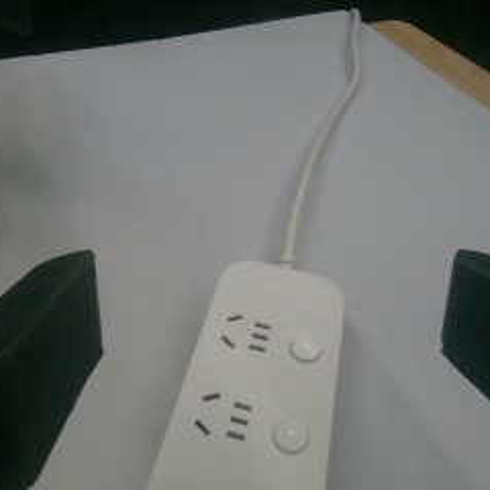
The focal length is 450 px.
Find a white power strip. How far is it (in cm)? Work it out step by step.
Position in the image: (248, 433)
Opposite edges: (188, 374), (334, 392)
Size in the image = √((334 − 188)² + (392 − 374)²) = 147 px
True size ≈ 6.6 cm
Distance from the camera = focal length × true size ÷ size in the image = 450 × 6.6 ÷ 147 = 20.2 cm
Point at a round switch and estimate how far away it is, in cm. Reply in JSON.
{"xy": [290, 429], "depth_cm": 18.7}
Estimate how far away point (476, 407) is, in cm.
23.2
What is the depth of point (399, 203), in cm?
33.5
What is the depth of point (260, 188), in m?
0.337
